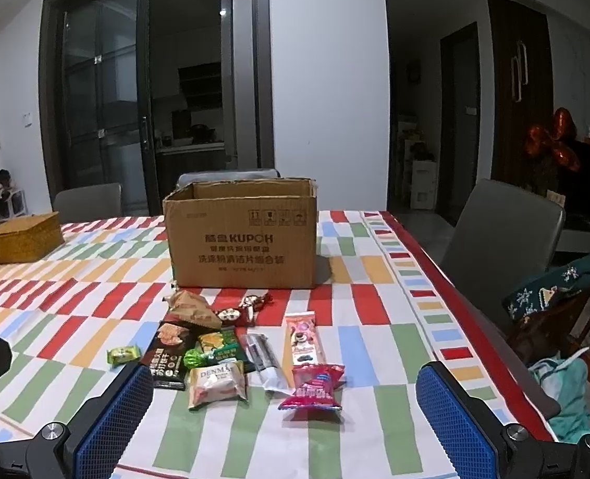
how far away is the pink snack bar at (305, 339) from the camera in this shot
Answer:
Close to 1.2 ft.
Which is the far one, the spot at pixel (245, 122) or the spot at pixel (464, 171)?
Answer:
The spot at pixel (464, 171) is the more distant one.
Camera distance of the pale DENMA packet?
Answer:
I'd estimate 0.9 ft.
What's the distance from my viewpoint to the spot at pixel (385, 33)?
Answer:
The spot at pixel (385, 33) sits about 4.5 ft away.
